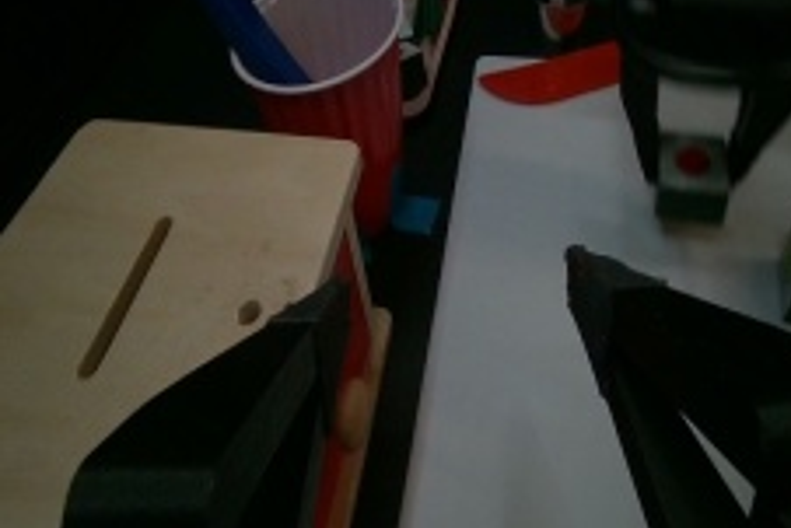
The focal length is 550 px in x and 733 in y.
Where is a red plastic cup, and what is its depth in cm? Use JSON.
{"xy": [341, 22], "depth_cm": 30.2}
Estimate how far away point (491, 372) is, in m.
0.264
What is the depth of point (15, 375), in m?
0.172
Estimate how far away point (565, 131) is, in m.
0.349
